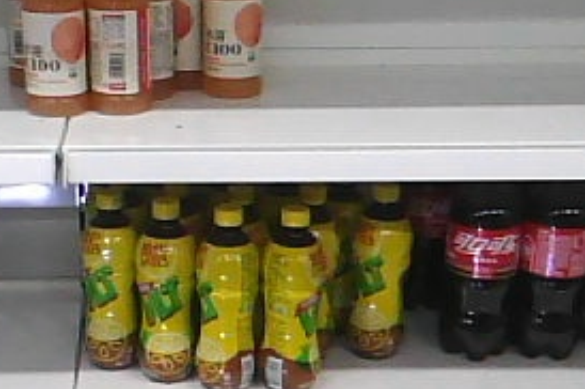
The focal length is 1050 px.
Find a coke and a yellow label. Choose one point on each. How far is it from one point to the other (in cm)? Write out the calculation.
Coke: at (483, 223), depth ≈ 114.0 cm
Yellow label: at (109, 246), depth ≈ 112.9 cm
Gap in the image plane ≈ 40.3 cm
Depth gap = 114.0 - 112.9 = 1.1 cm
Total distance = sqrt(gap in the image plane^2 + depth gap^2) = sqrt(40.3^2 + 1.1^2) = 40.3 cm
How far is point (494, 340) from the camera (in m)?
1.19
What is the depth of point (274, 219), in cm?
111.2
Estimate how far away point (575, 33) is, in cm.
126.0
